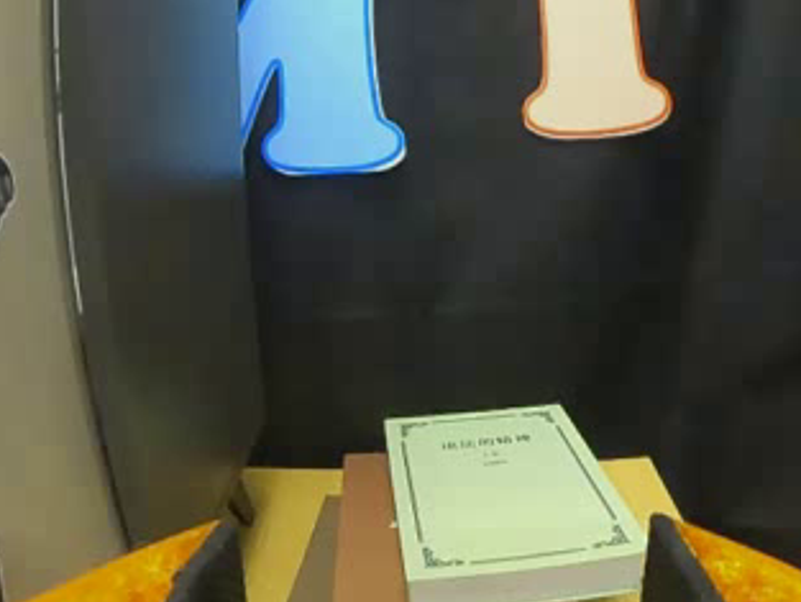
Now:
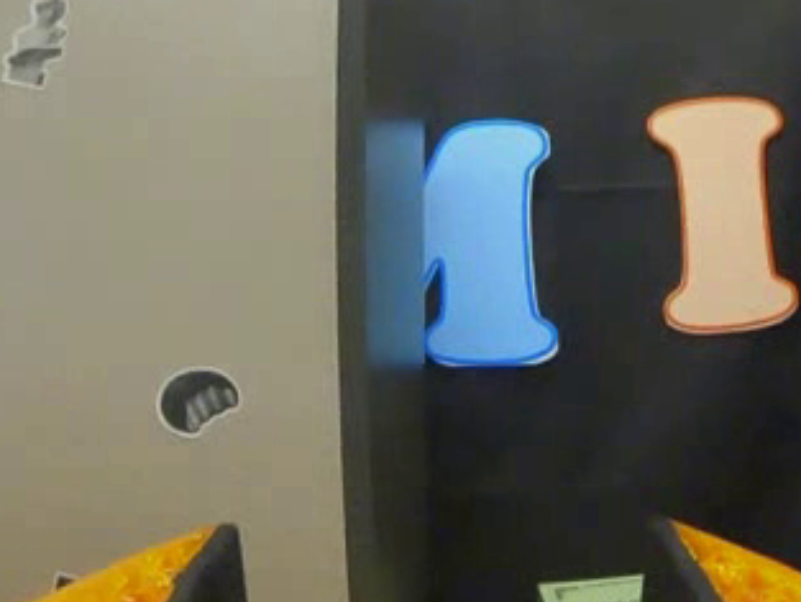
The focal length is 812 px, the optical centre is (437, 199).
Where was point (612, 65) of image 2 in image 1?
out of view
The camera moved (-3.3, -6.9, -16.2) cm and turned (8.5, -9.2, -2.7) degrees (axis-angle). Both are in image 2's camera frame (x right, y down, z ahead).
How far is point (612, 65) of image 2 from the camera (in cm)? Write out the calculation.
Match in image 1: out of view, so can't triangulate
Depth by eye: about 101.0 cm
